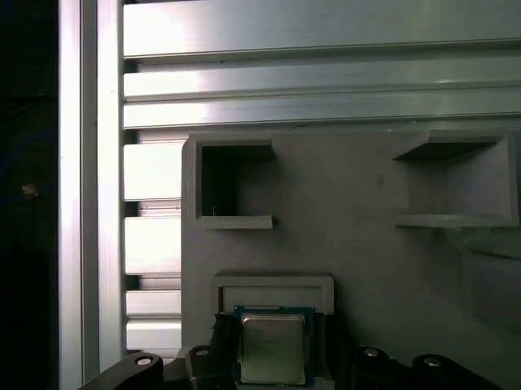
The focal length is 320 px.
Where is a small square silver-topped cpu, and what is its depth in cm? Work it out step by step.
Location: (273, 337)
Edges: (242, 348), (304, 348)
Span in the image = 304 - 242 = 62 px
True span ≈ 2.9 cm
Depth = focal length * true span / span in the image = 320 * 2.9 / 62 = 15.0 cm
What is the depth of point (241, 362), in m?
0.150
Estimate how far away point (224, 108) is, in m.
0.175
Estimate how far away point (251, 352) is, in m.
0.149
